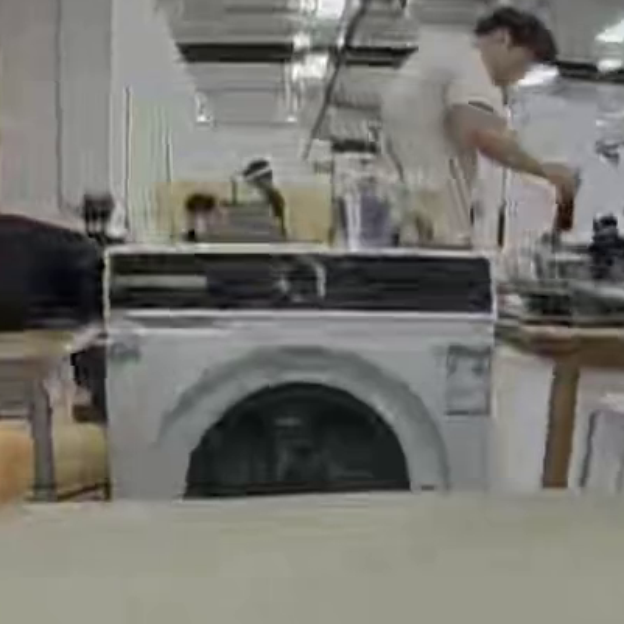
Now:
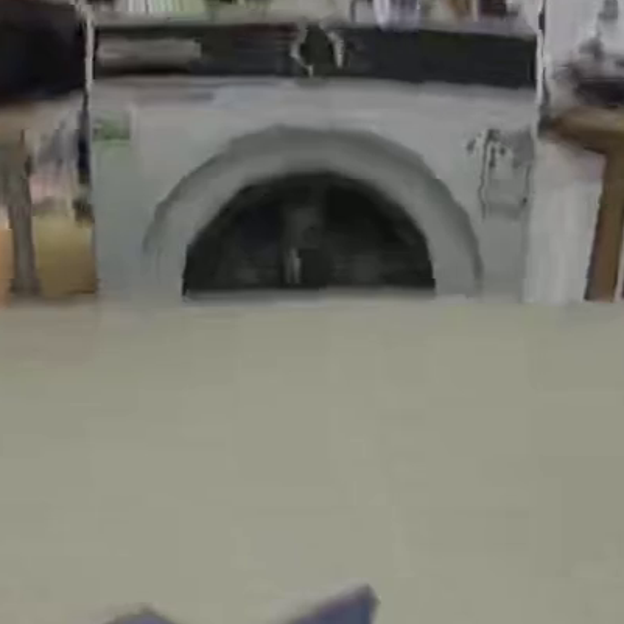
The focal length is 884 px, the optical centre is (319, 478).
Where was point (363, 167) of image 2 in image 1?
[344, 379]
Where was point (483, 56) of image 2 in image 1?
[444, 279]
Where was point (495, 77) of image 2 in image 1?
[455, 299]
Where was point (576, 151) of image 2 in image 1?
[529, 356]
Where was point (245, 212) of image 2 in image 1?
[241, 419]
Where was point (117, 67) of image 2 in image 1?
[129, 295]
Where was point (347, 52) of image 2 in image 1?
[328, 279]
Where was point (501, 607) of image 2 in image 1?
out of view
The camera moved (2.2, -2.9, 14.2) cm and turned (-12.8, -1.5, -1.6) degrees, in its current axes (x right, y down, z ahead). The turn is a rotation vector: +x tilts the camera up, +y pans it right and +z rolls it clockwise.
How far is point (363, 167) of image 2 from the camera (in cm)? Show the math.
In image 1: (344, 379)
Lens distortion: too large to triangulate
Depth by eye: about 108.3 cm
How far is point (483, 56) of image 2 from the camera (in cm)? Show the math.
In image 1: (444, 279)
Lens distortion: too large to triangulate
Depth by eye: about 102.4 cm
